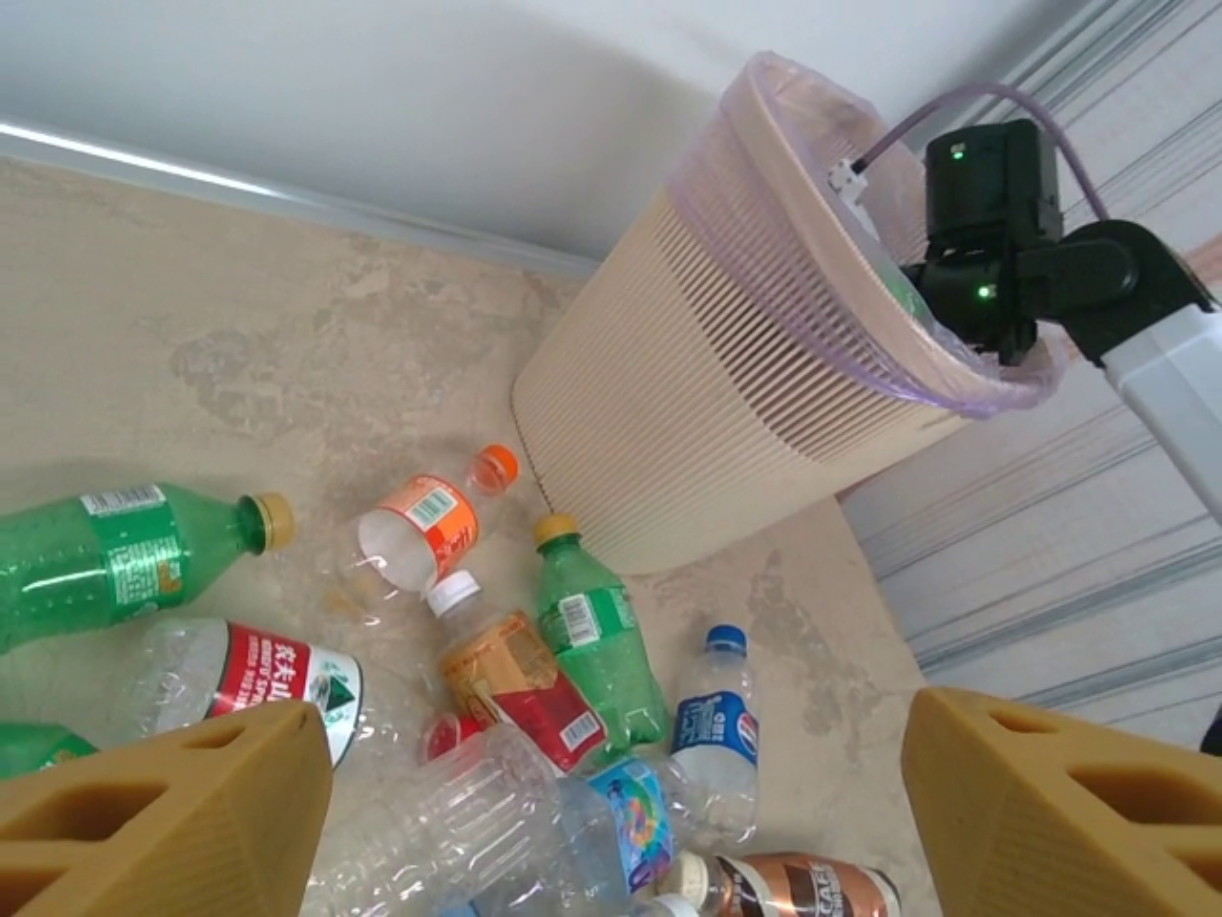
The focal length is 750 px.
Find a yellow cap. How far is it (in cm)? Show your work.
Location: (273, 507)
Edge pixels: (269, 494), (282, 546)
Size in pixels = sqrt((282 - 269)^2 + (546 - 494)^2) = 54 px
Physical size: about 2.8 cm
Depth = focal length * physical size / size in pixels = 750 * 2.8 / 54 = 38.9 cm
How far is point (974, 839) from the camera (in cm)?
7.6
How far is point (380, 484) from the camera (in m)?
0.492
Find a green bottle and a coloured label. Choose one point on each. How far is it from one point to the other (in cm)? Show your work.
Green bottle: pixel (104, 558), depth: about 31.7 cm
Coloured label: pixel (270, 667), depth: about 32.2 cm
Gap in the image plane: about 8.5 cm
Depth gap = 32.2 - 31.7 = 0.5 cm
Total distance = sqrt(gap in the image plane^2 + depth gap^2) = sqrt(8.5^2 + 0.5^2) = 8.5 cm
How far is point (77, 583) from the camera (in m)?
0.311
